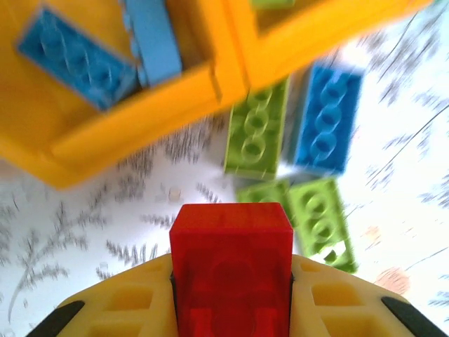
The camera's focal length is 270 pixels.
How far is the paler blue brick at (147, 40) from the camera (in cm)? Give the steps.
Physical size ≈ 2.4 cm
Opposite edges: (132, 44), (174, 35)
Apparent size = √((174 − 132)² + (44 − 35)²) = 43 px
Distance = focal length × physical size ÷ apparent size = 270 × 2.4 ÷ 43 = 15.1 cm
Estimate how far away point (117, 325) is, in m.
0.055
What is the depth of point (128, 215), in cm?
18.2
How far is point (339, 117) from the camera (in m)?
0.163
